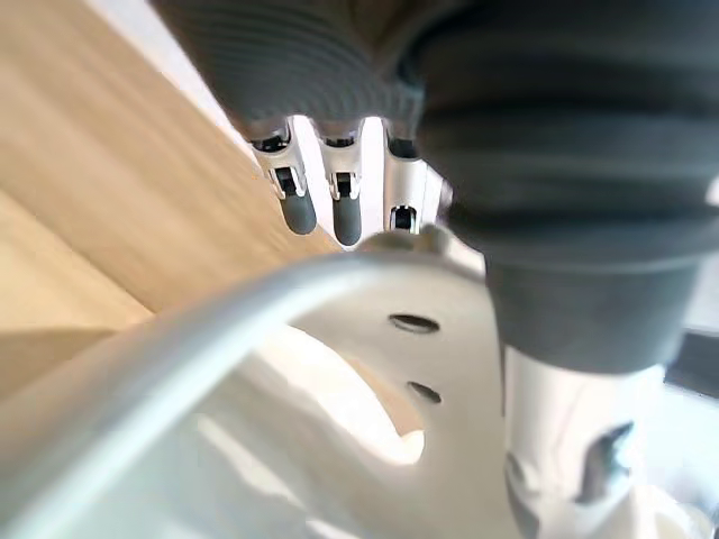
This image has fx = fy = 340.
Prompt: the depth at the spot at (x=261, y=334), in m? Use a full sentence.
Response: The depth of the spot at (x=261, y=334) is 0.081 m.

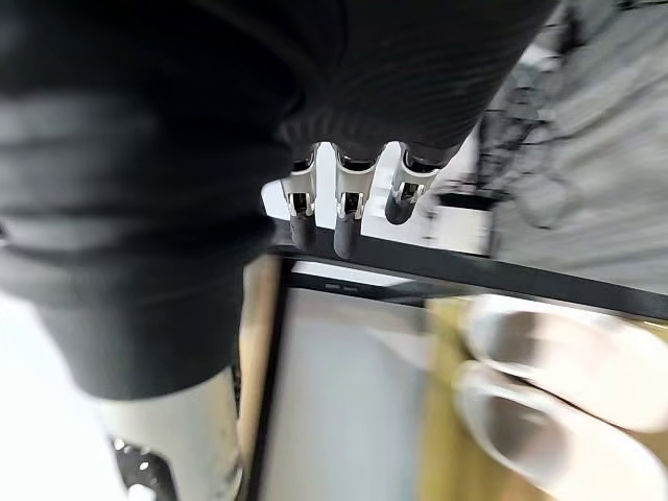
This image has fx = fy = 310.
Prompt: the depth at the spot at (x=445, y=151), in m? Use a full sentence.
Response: The depth of the spot at (x=445, y=151) is 0.088 m.

